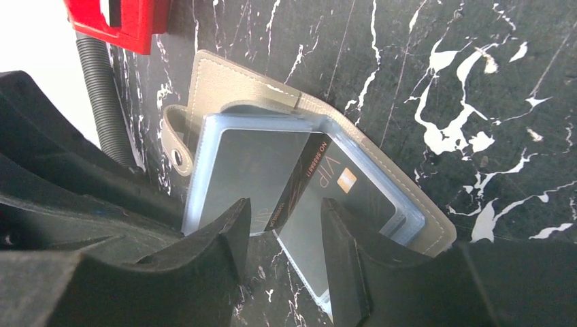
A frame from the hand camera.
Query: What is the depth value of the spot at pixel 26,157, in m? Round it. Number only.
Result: 0.15
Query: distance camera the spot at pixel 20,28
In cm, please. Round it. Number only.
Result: 48
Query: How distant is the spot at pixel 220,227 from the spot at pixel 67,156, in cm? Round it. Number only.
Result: 10
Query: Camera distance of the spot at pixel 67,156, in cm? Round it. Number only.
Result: 15
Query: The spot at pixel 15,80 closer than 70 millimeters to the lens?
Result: no
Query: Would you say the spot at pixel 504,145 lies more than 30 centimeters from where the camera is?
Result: no
